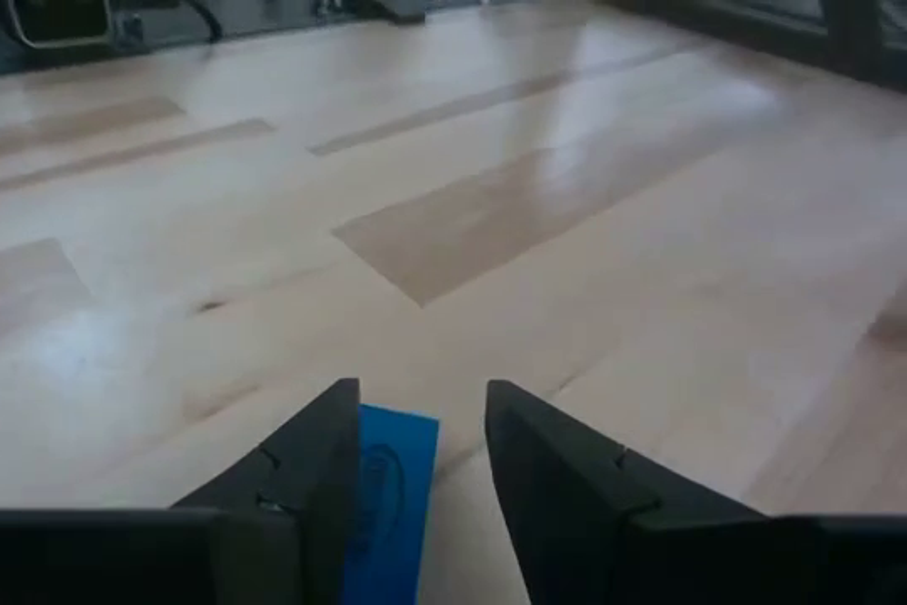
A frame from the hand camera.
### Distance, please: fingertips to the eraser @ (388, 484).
0.018 m

